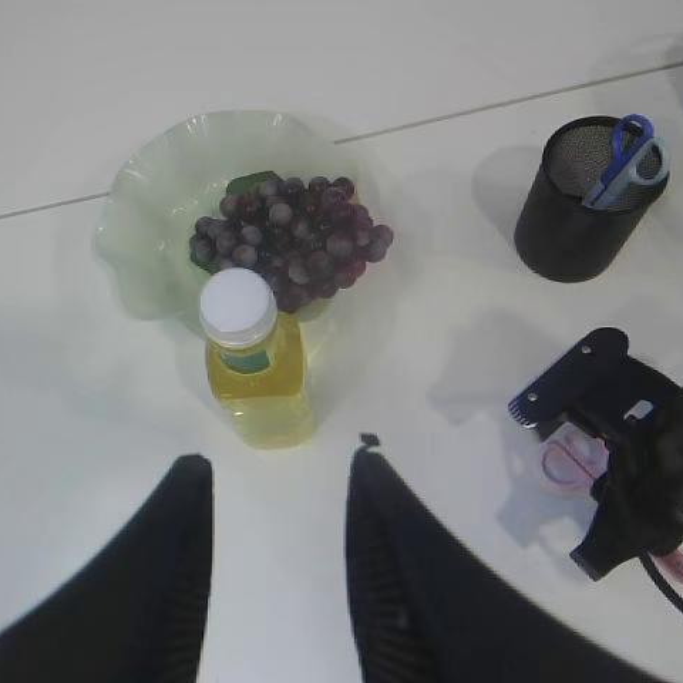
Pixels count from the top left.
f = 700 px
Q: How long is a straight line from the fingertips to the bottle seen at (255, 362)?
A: Roughly 28.2 cm.
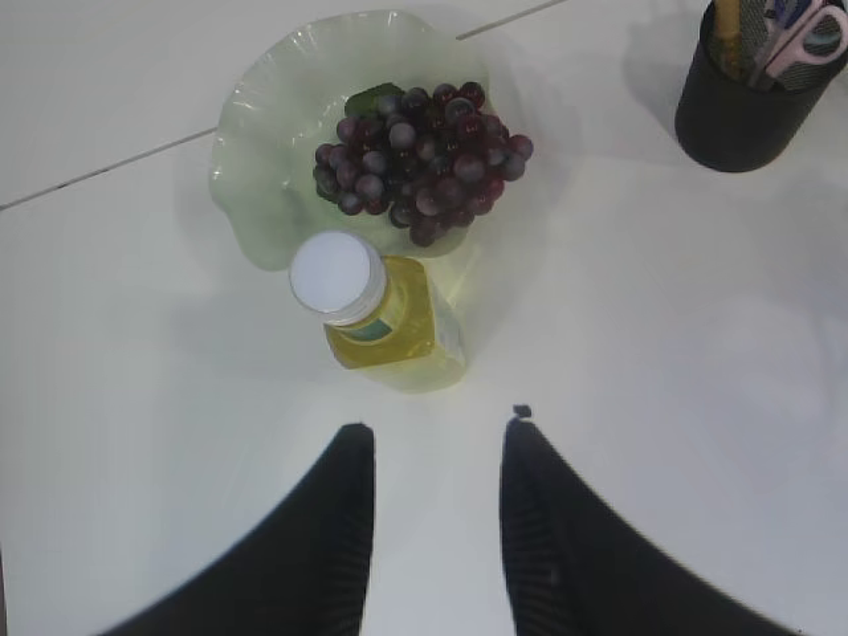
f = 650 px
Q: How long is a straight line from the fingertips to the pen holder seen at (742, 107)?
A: Roughly 35.9 cm.
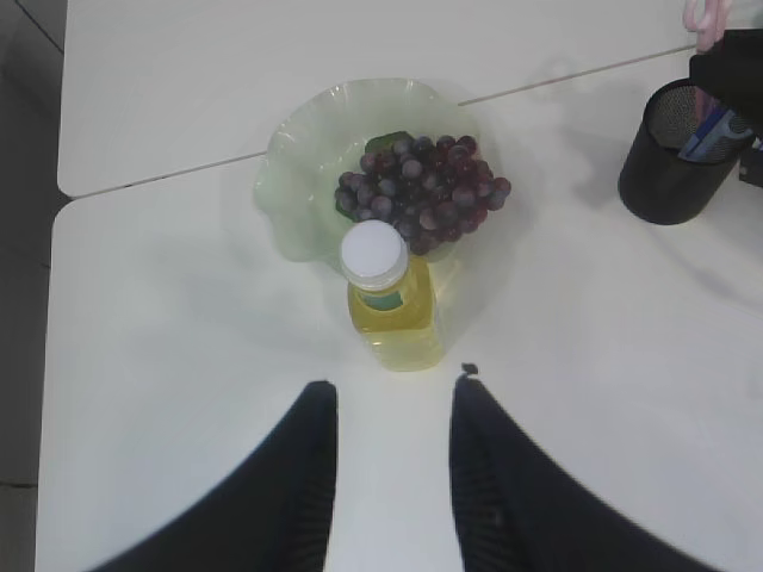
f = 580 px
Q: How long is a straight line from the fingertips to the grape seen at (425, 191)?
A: Roughly 40.9 cm.
